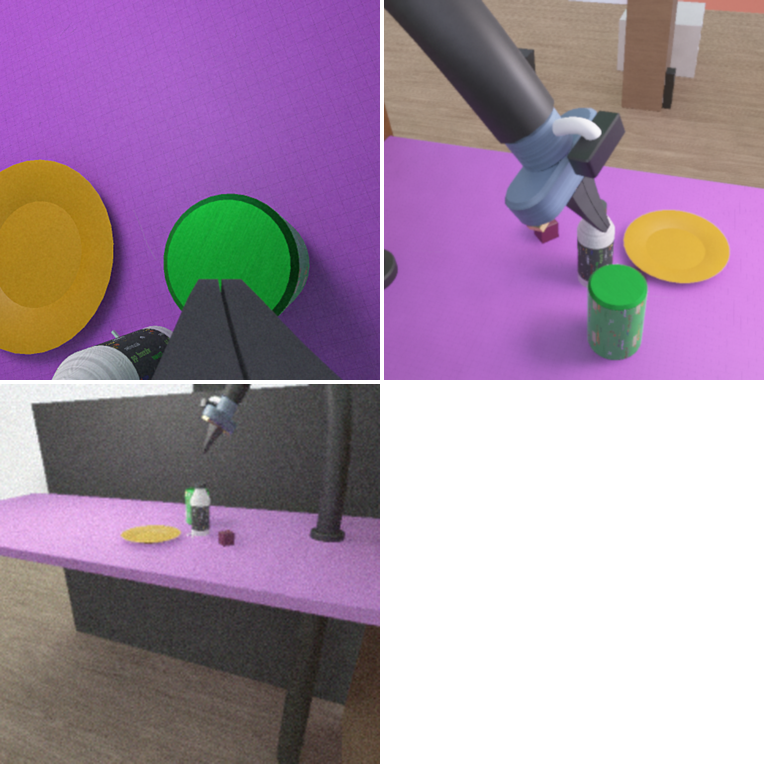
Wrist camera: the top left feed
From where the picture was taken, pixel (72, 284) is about 367mm away.
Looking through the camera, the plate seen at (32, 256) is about 385mm away.
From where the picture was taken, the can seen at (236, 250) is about 220mm away.
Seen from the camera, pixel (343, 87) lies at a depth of 325mm.
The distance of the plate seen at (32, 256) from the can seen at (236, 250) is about 237mm.
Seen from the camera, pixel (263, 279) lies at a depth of 214mm.
